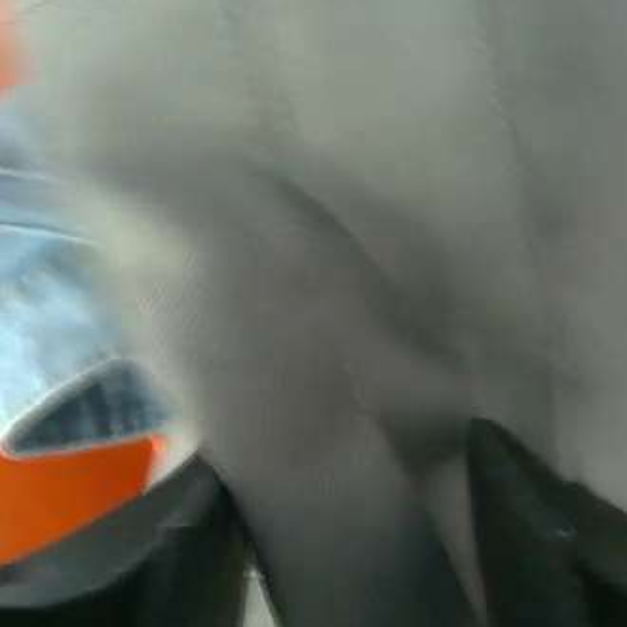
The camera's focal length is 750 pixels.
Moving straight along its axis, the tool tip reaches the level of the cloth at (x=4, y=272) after 9.8 cm.
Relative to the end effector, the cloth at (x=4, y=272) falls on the left.
